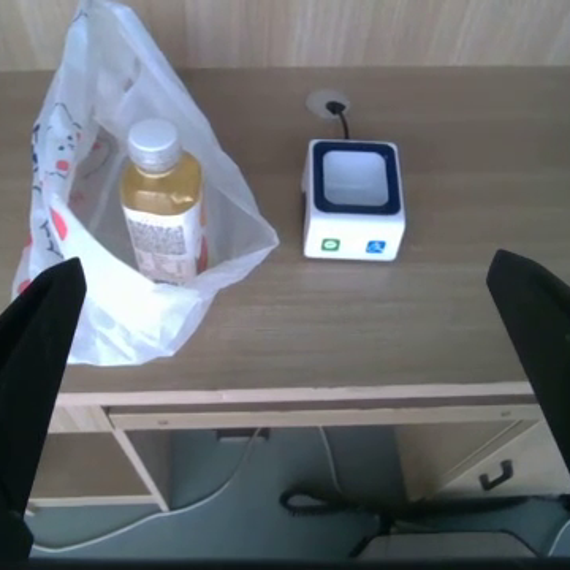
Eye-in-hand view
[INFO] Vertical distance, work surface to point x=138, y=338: 0.058 meters.
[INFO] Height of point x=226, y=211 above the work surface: 0.033 meters.
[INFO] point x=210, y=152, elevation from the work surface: 0.050 meters.
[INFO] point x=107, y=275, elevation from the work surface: 0.107 meters.
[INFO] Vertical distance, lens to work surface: 0.429 meters.
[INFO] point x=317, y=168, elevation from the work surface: 0.062 meters.
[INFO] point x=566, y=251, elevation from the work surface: 0.000 meters.
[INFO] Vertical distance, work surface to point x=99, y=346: 0.045 meters.
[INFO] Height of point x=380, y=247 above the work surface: 0.024 meters.
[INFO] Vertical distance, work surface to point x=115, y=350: 0.044 meters.
